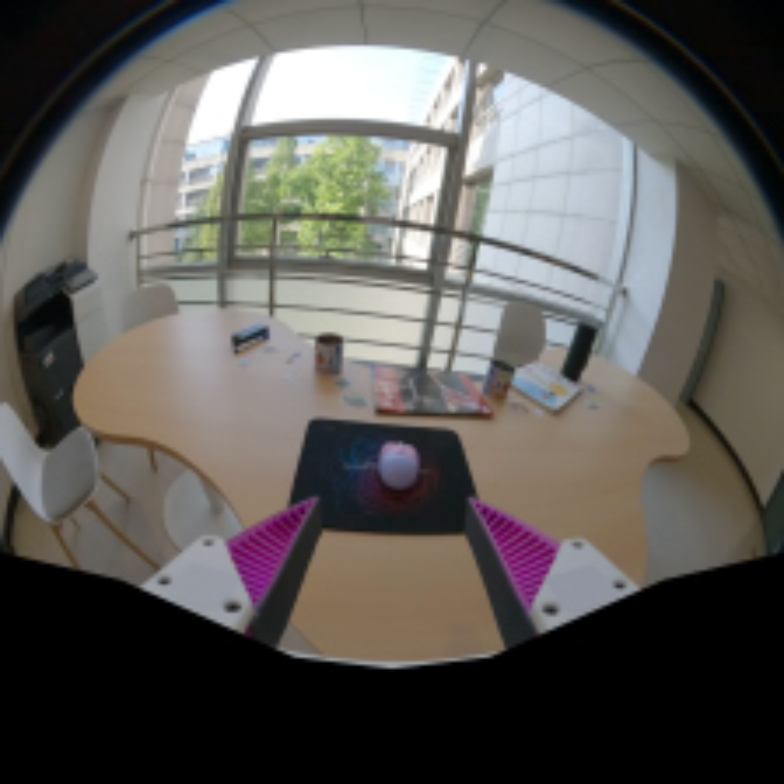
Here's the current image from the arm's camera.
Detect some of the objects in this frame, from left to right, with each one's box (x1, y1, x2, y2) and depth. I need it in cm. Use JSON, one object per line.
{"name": "white chair", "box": [122, 284, 178, 472], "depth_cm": 120.3}
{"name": "small black box", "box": [231, 326, 270, 354], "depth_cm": 83.5}
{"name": "black mouse pad", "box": [290, 420, 476, 536], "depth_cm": 51.3}
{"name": "patterned mug", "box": [315, 332, 343, 374], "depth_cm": 70.9}
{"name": "red magazine", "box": [374, 364, 494, 416], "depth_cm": 72.3}
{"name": "white computer mouse", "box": [378, 441, 420, 490], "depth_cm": 46.2}
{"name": "patterned mug", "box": [483, 360, 514, 399], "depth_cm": 74.2}
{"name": "white chair", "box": [494, 301, 546, 368], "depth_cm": 167.3}
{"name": "white book", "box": [511, 360, 581, 413], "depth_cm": 87.4}
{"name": "black cylindrical bottle", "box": [560, 322, 598, 382], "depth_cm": 88.5}

